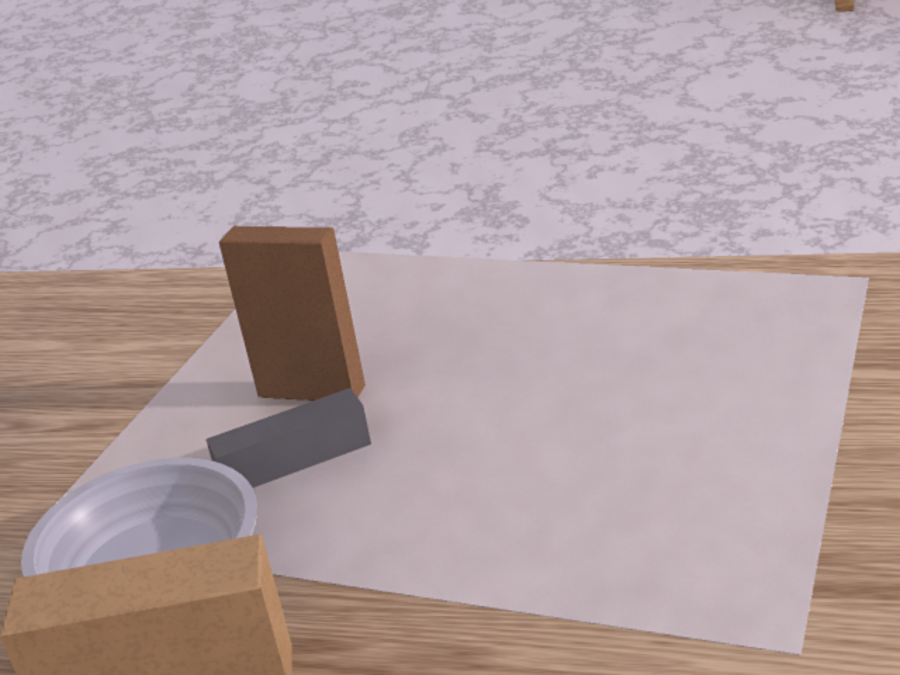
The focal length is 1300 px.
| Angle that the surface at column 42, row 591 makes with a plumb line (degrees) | 90 |
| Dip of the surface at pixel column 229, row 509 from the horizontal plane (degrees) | 53 |
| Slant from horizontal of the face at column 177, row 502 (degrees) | 49 |
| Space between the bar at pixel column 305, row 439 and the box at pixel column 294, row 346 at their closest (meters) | 0.016 |
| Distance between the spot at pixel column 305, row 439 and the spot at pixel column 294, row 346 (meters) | 0.049 |
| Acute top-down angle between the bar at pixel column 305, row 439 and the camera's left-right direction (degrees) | 24 |
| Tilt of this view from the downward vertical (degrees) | 59 |
